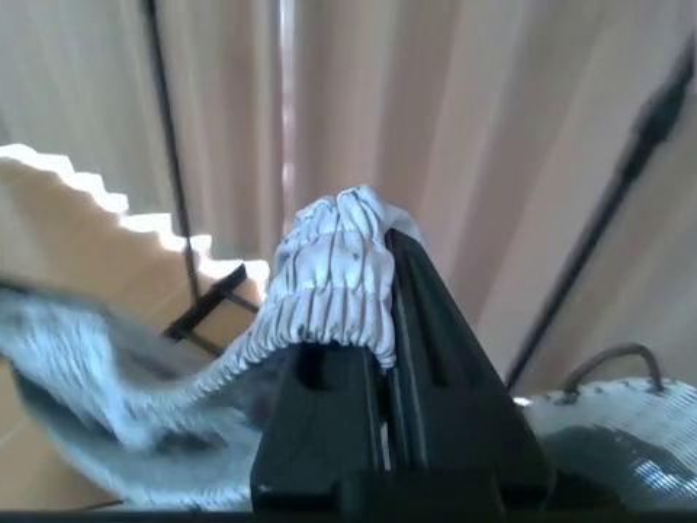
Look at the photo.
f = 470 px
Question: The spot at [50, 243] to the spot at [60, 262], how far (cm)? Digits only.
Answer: 9.3

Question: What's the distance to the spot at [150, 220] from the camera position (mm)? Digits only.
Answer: 1374

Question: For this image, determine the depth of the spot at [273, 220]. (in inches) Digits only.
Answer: 44.2

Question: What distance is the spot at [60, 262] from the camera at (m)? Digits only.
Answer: 1.263

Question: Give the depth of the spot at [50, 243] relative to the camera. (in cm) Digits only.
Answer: 131.0

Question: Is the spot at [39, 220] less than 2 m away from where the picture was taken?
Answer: yes

